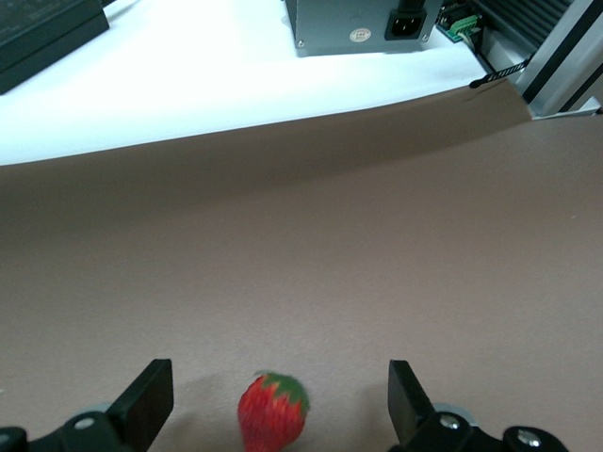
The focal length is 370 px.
Find the left/right offset of the strawberry near (275, 404) relative to the tips of the gripper. Should be 0.003 meters left.
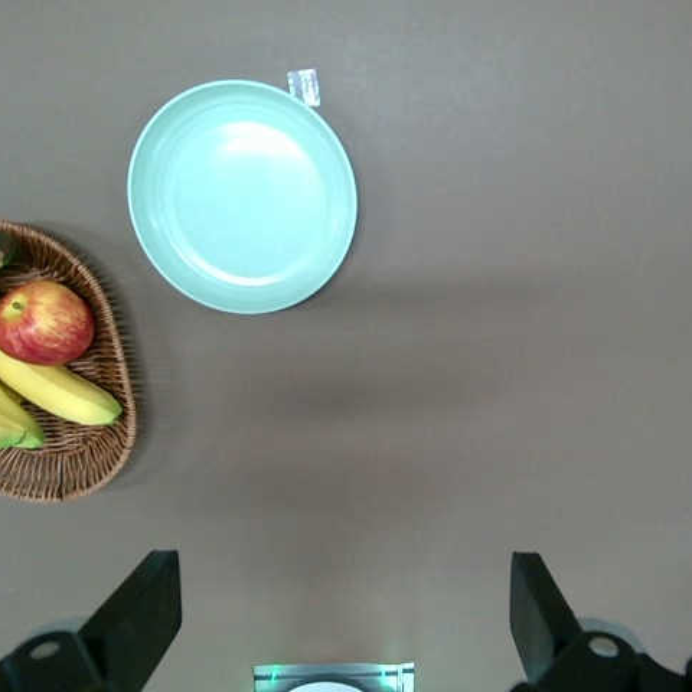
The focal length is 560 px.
Find the left/right offset of the mint-green plate near (244, 202) relative to the tips of the gripper. Should be 0.115 meters left.
